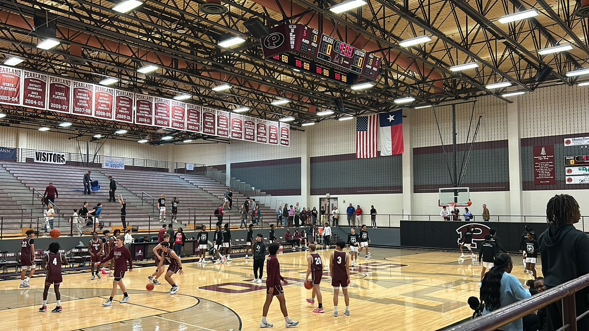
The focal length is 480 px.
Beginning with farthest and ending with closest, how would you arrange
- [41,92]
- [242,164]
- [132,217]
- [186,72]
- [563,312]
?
[242,164] → [132,217] → [186,72] → [41,92] → [563,312]

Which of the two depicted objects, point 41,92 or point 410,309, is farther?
point 41,92

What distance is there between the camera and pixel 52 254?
11.7m

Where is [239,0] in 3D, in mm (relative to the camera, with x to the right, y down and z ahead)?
(-2042, -6116, 17797)

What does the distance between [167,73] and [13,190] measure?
11025 mm

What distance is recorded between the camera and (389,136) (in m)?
29.1

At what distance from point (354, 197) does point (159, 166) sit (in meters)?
21.4

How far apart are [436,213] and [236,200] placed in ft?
50.2

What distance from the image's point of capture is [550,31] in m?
20.6

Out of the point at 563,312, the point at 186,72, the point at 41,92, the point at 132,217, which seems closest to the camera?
the point at 563,312

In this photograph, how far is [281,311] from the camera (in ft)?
38.6

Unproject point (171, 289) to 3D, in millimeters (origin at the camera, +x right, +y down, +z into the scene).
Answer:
(-3676, 3713, 14391)

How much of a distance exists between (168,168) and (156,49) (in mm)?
27935

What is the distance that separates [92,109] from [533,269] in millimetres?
17827

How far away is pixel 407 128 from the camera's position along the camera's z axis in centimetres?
3397

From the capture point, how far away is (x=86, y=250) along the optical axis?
21047 mm

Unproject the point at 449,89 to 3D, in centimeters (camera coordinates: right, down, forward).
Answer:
(916, -446, 2839)

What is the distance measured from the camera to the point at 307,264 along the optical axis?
22750 mm

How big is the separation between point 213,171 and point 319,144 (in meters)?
10.9

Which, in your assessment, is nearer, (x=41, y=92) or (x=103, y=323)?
(x=103, y=323)

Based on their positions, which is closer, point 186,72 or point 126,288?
point 126,288

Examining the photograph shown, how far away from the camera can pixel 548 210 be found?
12.0 ft

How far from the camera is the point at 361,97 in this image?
30.0 metres
